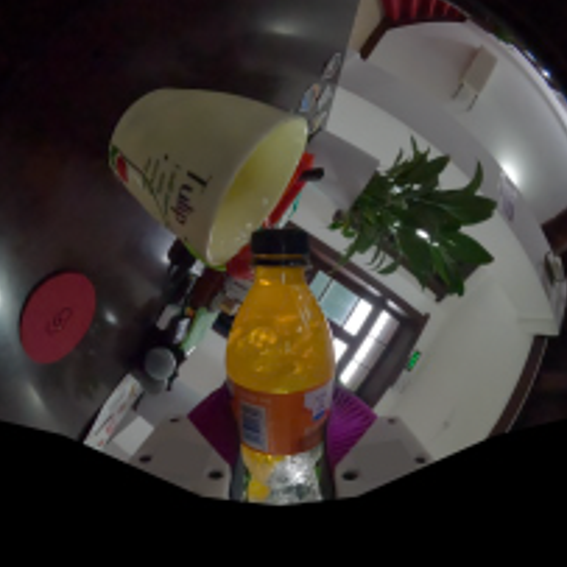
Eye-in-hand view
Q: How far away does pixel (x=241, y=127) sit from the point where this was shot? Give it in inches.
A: 3.3 inches from the camera.
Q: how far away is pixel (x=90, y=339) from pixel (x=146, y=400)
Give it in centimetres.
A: Best guess: 35.7 centimetres.
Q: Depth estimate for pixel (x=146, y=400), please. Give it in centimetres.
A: 44.2 centimetres, roughly.
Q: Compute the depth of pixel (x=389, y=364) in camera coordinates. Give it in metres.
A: Close to 3.250 metres.
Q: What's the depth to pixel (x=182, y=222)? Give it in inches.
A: I'd estimate 3.8 inches.
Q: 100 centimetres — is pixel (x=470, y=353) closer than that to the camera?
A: No
